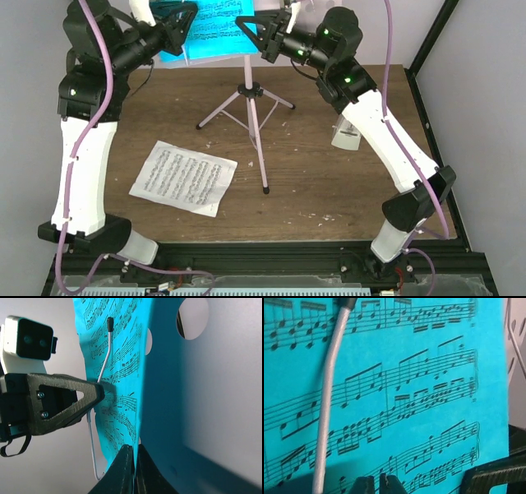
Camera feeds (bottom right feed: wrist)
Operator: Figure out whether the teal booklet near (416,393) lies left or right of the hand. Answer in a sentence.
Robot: To bring the tool in line with the teal booklet near (416,393), nudge it right.
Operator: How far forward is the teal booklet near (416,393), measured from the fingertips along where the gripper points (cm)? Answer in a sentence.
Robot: Moving straight along its axis, the tool tip reaches the level of the teal booklet near (416,393) after 4.1 cm.
